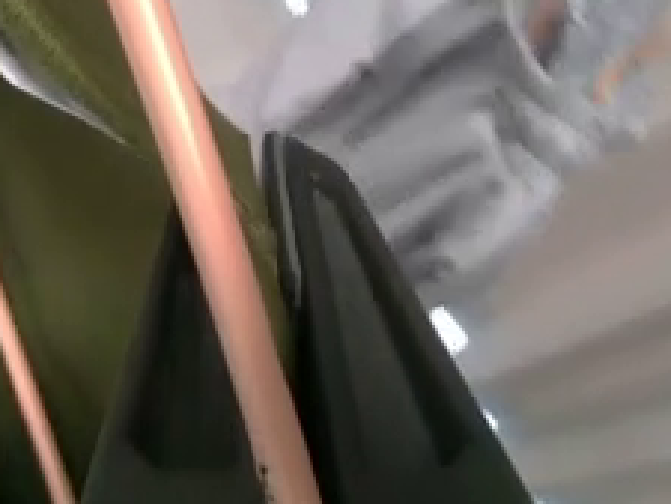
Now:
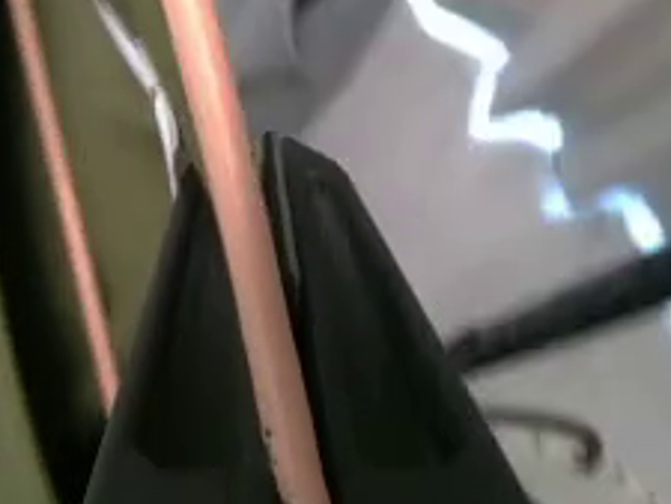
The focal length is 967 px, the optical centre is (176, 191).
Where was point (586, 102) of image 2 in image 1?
[531, 408]
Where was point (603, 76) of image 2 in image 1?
[554, 389]
